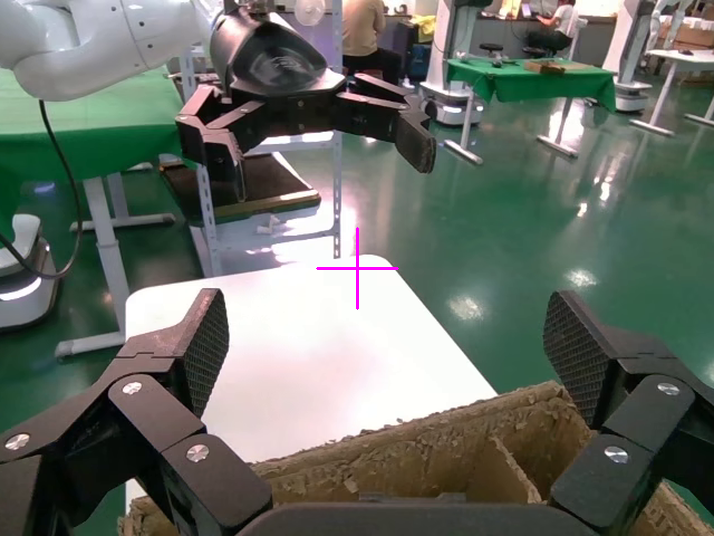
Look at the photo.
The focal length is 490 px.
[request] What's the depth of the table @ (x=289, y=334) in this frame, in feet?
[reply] 3.1 feet
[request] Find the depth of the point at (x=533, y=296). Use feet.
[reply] 7.6 feet
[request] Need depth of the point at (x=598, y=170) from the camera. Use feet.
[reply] 12.6 feet
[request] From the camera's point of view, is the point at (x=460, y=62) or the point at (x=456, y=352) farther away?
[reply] the point at (x=460, y=62)
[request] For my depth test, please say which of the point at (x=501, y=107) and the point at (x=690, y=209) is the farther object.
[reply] the point at (x=501, y=107)
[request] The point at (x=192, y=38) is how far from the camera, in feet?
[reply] 1.8 feet
